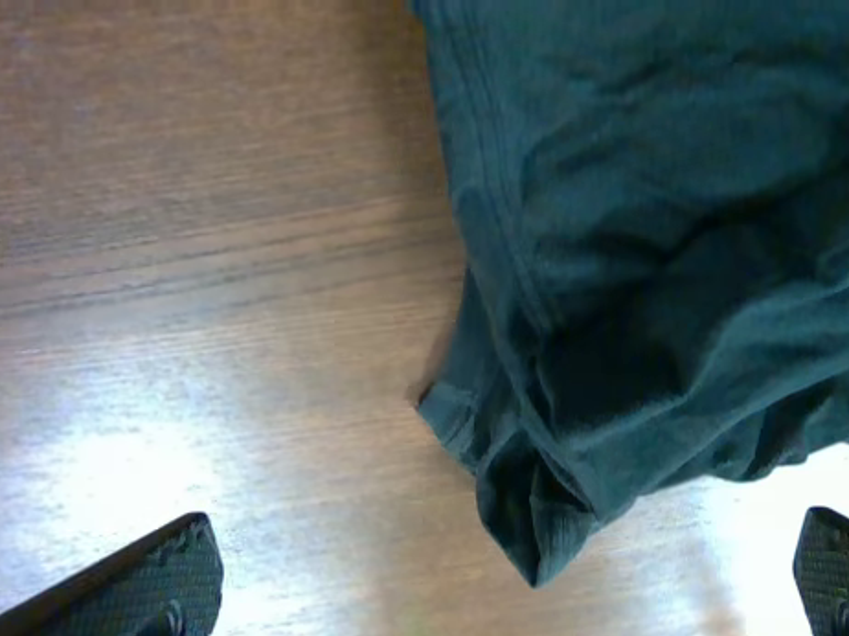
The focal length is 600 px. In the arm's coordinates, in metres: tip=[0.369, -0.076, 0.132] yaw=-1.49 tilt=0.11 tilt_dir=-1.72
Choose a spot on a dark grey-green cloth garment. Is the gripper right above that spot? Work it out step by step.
Dark grey-green cloth garment: pixel (774, 201)
Spot straight below the gripper: (471, 270)
Gap right in the picture: about 0.099 m
Gap up in the picture: about 0.022 m
Picture right, in the arm's axes = (cos(yaw), sin(yaw)) = (cos(-1.49), sin(-1.49)) = (0.081, -0.997)
Picture up, in the arm's axes = (-sin(yaw), cos(yaw)) = (0.997, 0.081)
Move = gap right * picture right + gap up * picture up = 0.099 * (0.081, -0.997) + 0.022 * (0.997, 0.081) = (0.030, -0.097) m
New position = tip + move = (0.369, -0.076) + (0.030, -0.097) = (0.399, -0.173) m
Length of the move = sqrt(0.030^2 + (-0.097)^2) = 0.102 m
Lined up (within 0.02 m)? 0.102 >= 0.02, so no
